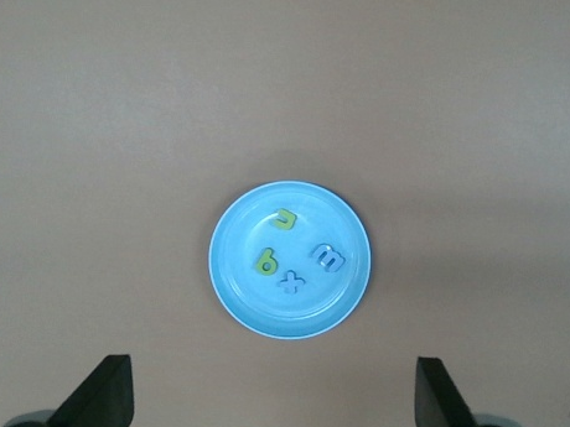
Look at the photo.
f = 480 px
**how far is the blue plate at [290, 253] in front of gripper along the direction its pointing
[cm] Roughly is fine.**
44 cm.

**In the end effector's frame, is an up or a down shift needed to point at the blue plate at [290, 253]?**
Down.

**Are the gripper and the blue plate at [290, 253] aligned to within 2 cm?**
No.

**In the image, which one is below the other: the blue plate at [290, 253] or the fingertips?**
The fingertips.

